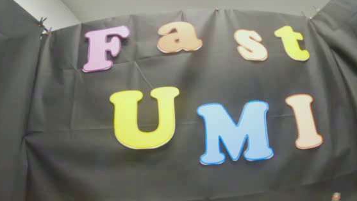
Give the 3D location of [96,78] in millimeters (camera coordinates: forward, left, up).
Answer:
(1104, 461, 152)

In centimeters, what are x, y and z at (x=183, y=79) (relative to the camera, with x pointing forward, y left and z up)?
(109.2, -3.0, 12.8)

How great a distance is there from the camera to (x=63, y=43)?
47.73 inches

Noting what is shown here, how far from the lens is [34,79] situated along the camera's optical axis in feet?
3.523

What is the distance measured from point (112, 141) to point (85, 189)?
317 millimetres

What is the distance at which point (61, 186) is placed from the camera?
84.9 centimetres

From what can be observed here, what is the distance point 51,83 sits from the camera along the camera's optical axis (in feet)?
3.560

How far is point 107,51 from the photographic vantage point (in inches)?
46.82

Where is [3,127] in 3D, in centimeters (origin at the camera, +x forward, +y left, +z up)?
(74.5, 86.5, -12.5)

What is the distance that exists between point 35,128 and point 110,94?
19.41 inches

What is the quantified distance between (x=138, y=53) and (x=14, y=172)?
1.029 meters

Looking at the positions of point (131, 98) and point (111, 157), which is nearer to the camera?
point (111, 157)

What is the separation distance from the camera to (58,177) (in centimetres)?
86.3

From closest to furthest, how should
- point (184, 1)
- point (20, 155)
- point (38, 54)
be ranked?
point (20, 155), point (38, 54), point (184, 1)

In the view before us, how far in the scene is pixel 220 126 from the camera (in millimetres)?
991

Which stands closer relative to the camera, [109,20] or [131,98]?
[131,98]

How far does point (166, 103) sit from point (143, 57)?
352 mm

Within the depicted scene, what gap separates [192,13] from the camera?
1.286 metres

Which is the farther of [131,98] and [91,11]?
[91,11]

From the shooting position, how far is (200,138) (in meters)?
0.968

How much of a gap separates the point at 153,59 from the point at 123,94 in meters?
0.296

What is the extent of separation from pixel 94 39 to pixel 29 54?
17.96 inches

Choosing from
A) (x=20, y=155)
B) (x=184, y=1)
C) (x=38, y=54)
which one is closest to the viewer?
(x=20, y=155)
